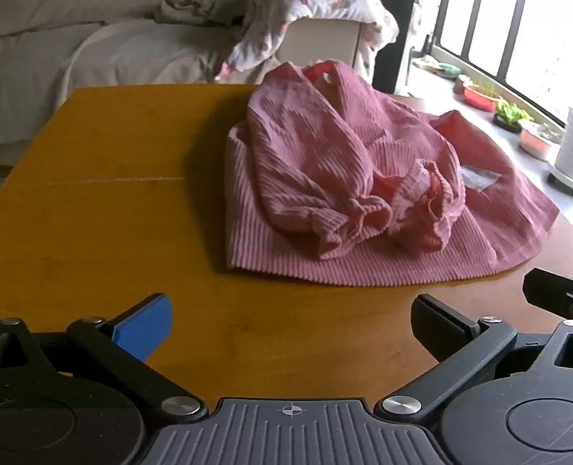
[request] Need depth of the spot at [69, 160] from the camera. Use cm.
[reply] 32 centimeters.
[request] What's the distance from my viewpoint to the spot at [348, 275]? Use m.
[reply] 0.25 meters.
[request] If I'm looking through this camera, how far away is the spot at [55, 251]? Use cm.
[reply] 23 centimeters.
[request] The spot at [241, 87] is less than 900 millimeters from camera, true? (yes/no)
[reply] Yes.
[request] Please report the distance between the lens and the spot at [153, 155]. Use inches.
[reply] 14 inches.
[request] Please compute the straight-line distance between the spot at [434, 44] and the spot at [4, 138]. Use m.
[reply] 4.04 meters.
